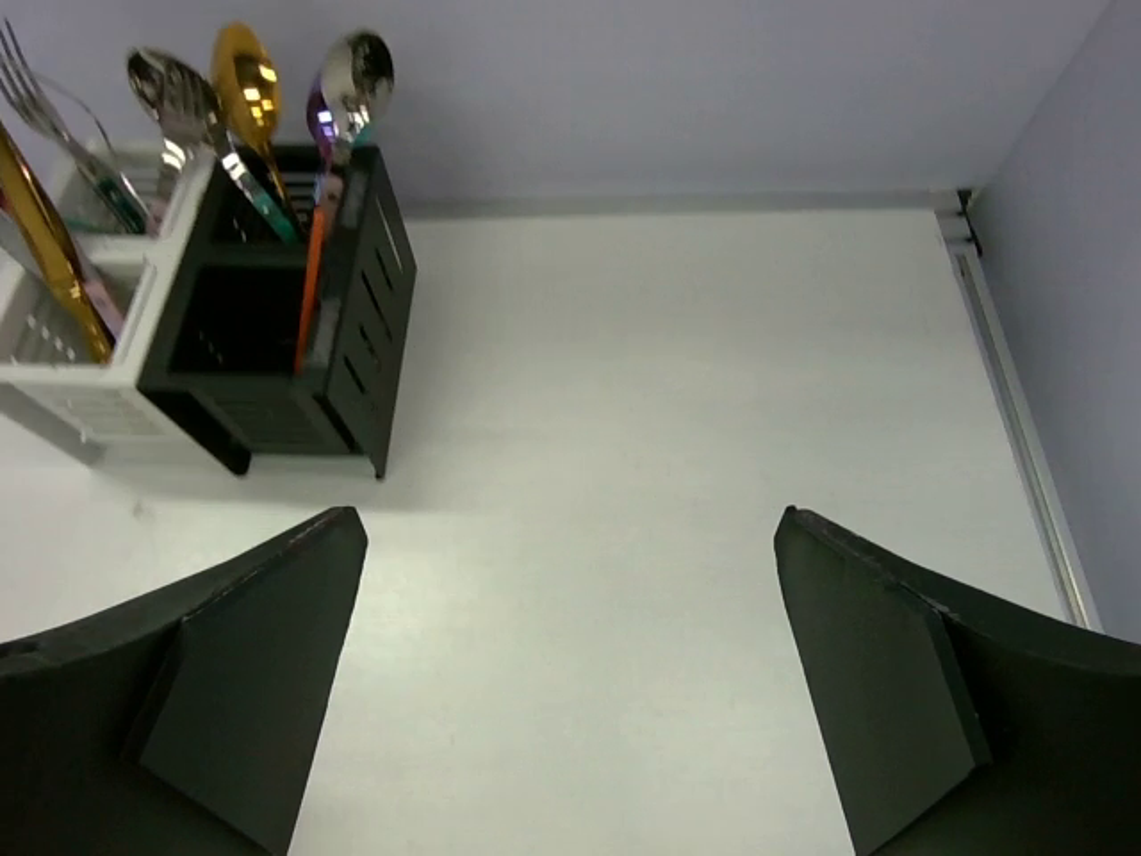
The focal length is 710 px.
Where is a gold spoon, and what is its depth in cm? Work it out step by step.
Location: (243, 72)
Edge pixels: (232, 128), (279, 113)
Size in pixels = √((279 − 232)² + (128 − 113)²) = 49 px
Real size ≈ 3.1 cm
Distance from the camera = focal length × real size ÷ size in pixels = 710 × 3.1 ÷ 49 = 44.9 cm
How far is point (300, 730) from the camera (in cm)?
11.6
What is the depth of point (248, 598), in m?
0.098
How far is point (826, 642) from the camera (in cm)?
11.9
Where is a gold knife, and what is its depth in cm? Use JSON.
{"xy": [73, 280], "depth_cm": 41.9}
